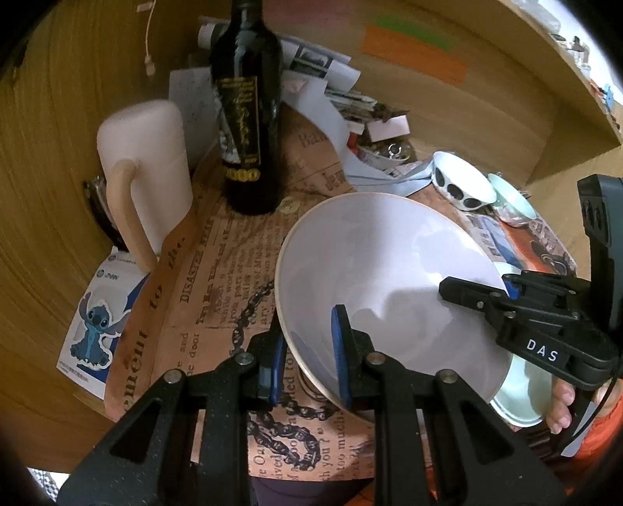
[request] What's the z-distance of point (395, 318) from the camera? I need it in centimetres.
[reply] 16.1 cm
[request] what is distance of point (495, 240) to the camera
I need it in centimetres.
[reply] 31.8 cm
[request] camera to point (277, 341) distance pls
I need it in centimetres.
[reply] 9.0 cm
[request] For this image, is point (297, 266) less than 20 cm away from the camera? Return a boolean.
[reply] true
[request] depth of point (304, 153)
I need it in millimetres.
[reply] 282 mm
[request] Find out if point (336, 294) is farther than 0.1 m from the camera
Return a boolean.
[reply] true
